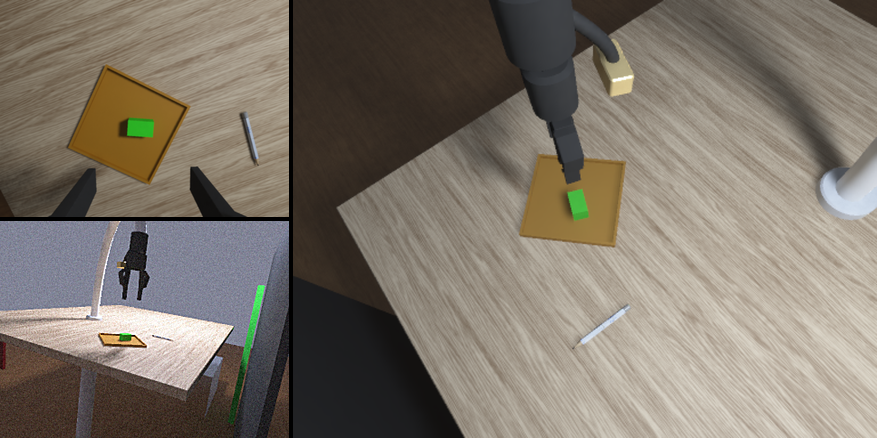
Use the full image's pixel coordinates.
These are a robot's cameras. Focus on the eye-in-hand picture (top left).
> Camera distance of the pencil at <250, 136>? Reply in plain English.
In camera coordinates, the pencil at <250, 136> has a depth of 11.2 inches.
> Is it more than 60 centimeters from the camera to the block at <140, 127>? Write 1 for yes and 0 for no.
0
